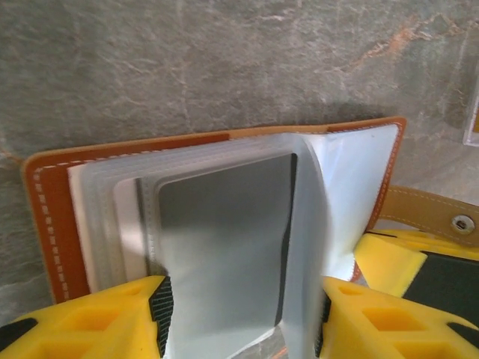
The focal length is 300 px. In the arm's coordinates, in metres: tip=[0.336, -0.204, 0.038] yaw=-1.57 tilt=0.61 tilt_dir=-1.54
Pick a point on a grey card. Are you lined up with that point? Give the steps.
Grey card: pixel (224, 239)
Where the gripper would land if lowered straight down: (212, 260)
Error right in the picture: about 0.006 m
Error up in the picture: about 0.007 m
Picture right, in the arm's axes = (cos(yaw), sin(yaw)) = (cos(-1.57), sin(-1.57)) = (0.001, -1.000)
Picture up, in the arm's axes = (-sin(yaw), cos(yaw)) = (1.000, 0.001)
Move = error right * picture right + error up * picture up = 0.006 * (0.001, -1.000) + 0.007 * (1.000, 0.001) = (0.007, -0.006) m
Target = tip + move = (0.336, -0.204) + (0.007, -0.006) = (0.343, -0.210) m
Distance to move = sqrt(0.007^2 + (-0.006)^2) = 0.009 m
Lined up (within 0.02 m)? 0.009 < 0.02, so yes
